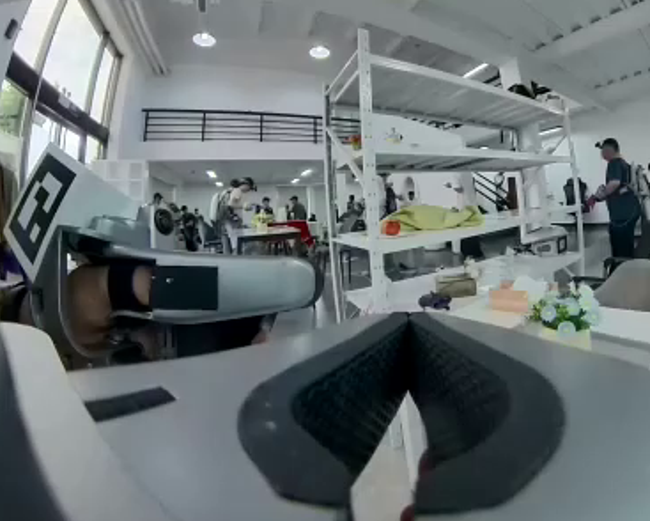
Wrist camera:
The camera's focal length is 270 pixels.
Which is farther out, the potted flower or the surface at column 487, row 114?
surface at column 487, row 114
